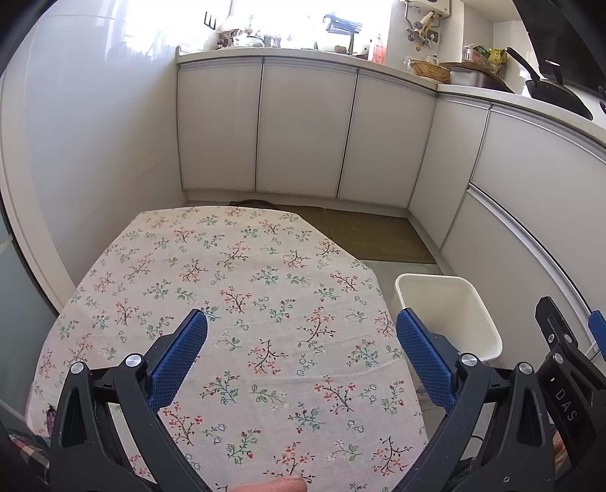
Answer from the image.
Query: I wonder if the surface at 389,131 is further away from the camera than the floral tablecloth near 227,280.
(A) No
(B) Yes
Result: (B) Yes
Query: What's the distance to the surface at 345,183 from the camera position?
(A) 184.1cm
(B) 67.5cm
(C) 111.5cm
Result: (C) 111.5cm
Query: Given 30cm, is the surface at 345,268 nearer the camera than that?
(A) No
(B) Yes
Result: (A) No
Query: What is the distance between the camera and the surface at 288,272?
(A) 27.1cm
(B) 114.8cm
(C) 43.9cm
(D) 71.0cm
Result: (C) 43.9cm
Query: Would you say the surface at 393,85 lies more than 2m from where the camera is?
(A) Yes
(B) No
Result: (B) No
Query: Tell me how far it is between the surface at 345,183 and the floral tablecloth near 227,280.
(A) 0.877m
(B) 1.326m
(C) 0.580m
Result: (A) 0.877m
